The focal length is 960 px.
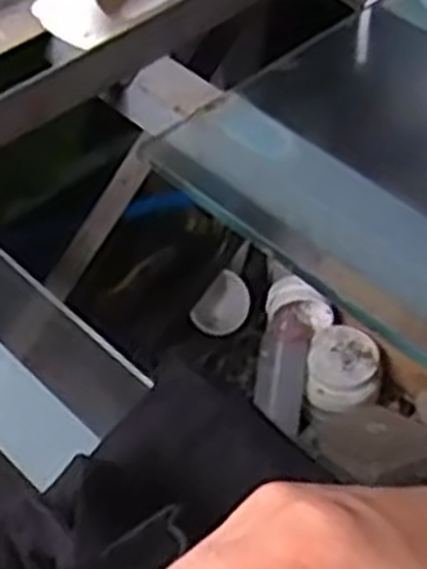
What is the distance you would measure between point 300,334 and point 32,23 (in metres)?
0.654

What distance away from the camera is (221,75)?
62.15 inches

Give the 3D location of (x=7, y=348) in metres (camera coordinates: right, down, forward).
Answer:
(-0.142, 0.044, 0.667)

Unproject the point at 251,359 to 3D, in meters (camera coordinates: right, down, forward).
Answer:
(0.059, 0.117, 1.499)

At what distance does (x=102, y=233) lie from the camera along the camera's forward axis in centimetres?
109.7

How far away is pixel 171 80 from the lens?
85.8 centimetres

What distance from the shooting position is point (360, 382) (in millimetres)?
1390

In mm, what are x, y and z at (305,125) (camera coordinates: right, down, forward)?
(140, -241, 1454)

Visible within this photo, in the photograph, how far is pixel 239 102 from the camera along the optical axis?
823 mm

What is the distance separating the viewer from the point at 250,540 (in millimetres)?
273

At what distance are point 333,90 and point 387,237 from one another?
67.3cm

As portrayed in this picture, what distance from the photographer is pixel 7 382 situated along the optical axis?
2.139 feet

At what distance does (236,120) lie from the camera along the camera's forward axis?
814mm

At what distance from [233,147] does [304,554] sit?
0.575 metres

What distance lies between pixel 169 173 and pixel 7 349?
192mm

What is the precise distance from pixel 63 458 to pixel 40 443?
0.020 metres

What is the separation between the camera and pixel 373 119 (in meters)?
1.384
